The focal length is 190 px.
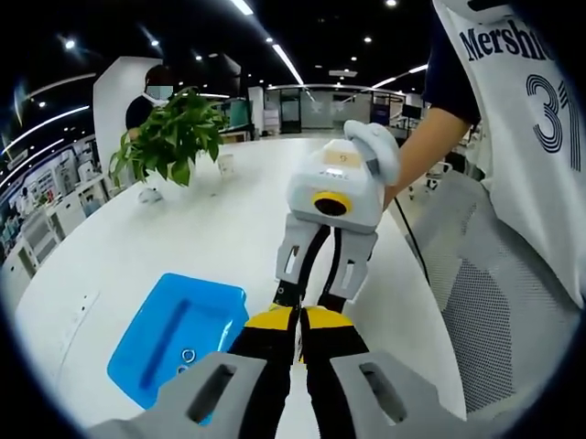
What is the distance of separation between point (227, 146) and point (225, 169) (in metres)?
0.946

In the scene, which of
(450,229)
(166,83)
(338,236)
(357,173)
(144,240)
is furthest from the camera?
(166,83)

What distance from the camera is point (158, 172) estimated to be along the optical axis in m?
0.405

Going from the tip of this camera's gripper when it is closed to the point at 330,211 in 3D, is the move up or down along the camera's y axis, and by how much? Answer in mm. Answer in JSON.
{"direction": "up", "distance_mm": 65}

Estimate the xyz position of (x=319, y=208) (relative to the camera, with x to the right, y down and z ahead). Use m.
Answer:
(0.016, -0.008, 0.140)

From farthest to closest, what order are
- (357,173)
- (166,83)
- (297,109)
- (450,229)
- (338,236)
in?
(297,109) → (166,83) → (450,229) → (338,236) → (357,173)

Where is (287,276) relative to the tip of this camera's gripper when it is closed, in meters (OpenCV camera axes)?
(-0.011, -0.009, 0.051)

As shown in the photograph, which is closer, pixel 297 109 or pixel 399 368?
pixel 399 368

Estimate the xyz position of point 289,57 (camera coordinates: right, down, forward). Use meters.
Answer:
(-0.179, -4.123, 3.581)

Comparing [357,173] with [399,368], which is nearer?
[399,368]

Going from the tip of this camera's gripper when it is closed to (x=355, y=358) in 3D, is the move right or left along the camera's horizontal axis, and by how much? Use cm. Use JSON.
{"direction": "right", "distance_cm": 1.8}

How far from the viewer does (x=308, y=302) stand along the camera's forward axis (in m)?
0.236

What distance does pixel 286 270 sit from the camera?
0.170 metres

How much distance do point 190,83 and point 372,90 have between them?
5305 mm

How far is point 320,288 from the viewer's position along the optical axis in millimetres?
255

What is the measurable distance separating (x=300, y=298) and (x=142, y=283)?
291 mm

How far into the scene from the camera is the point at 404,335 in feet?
0.579

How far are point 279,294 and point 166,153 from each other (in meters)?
0.483

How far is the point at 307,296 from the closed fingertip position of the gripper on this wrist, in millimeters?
136

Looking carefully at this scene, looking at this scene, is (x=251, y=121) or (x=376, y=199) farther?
(x=251, y=121)

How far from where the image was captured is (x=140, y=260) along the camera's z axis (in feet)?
0.976

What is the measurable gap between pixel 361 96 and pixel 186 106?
6.302 m

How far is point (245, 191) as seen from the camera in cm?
56.7

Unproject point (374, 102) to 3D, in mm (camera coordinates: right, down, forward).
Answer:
(2432, -3721, 4939)

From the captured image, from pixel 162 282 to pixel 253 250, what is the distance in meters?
0.169

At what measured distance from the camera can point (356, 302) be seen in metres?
0.230

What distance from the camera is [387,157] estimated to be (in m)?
0.122
